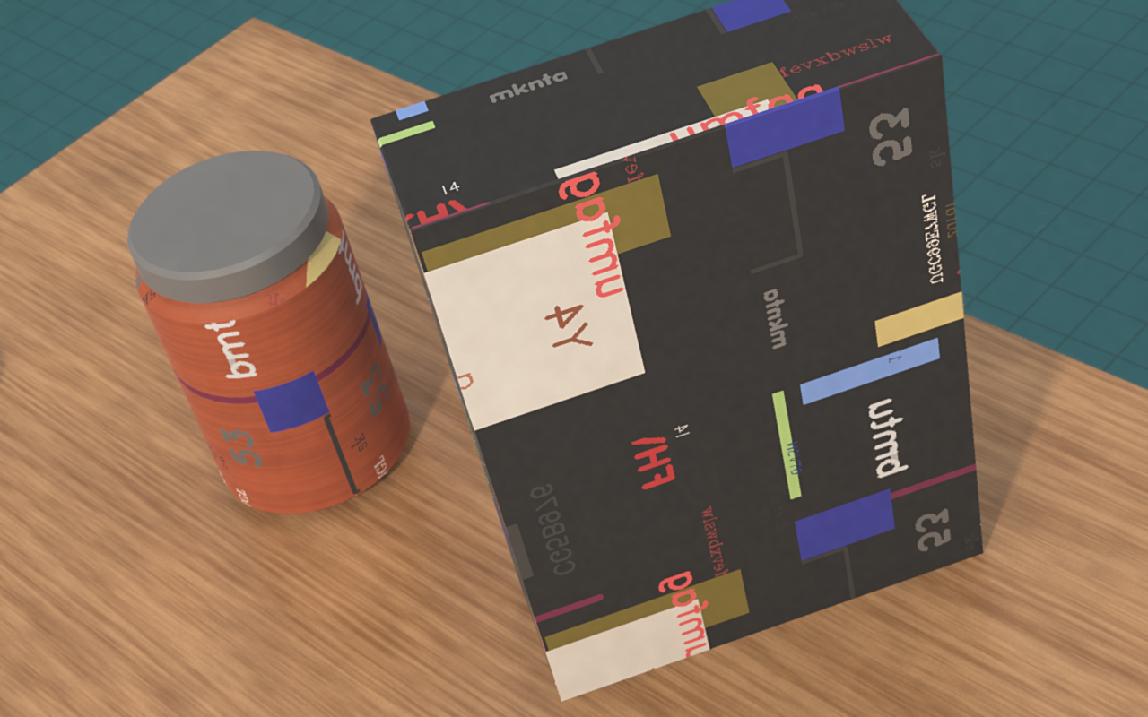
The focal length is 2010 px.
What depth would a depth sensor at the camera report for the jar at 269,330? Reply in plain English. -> The distance from the camera to the jar at 269,330 is 0.724 meters.
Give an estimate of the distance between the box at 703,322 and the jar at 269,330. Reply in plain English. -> As the crow flies, the box at 703,322 to the jar at 269,330 is 0.189 meters.
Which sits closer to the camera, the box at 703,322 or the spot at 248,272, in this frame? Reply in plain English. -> Out of the box at 703,322 and the spot at 248,272, closest to the camera is the box at 703,322.
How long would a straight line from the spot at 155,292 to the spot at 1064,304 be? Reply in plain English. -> Measured point to point, the spot at 155,292 and the spot at 1064,304 are 1.506 meters apart.
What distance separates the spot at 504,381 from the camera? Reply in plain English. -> The z-distance from the camera to the spot at 504,381 is 0.601 meters.
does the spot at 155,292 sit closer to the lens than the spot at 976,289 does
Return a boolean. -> true
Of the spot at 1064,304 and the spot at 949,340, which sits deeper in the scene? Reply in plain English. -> Comparing how far the spot at 1064,304 and the spot at 949,340 are from the camera, the farther is the spot at 1064,304.
